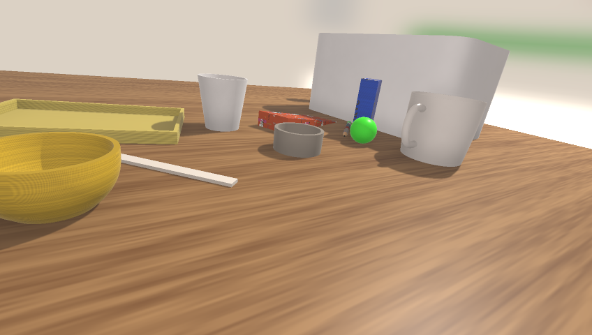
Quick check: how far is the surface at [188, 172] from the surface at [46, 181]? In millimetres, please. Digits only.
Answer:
119
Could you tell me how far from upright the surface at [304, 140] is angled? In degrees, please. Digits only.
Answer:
1
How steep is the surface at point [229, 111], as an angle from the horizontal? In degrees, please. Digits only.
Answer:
82
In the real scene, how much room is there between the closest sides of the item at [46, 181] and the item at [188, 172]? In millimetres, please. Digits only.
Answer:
46
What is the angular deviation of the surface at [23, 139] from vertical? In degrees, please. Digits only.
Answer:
1
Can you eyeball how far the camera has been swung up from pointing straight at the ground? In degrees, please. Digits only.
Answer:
69
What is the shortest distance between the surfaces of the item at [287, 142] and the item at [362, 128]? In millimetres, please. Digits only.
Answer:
74
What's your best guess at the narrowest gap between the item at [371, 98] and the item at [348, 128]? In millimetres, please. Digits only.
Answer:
4
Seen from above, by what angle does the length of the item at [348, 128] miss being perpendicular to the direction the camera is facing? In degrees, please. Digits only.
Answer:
76
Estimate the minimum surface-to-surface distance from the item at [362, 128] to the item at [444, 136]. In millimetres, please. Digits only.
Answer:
39
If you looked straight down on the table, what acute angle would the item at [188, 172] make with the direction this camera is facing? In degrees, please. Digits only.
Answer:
78
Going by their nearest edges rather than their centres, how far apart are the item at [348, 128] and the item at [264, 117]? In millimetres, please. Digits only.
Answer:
26
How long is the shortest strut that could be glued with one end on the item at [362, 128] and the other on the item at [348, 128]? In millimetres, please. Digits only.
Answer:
12
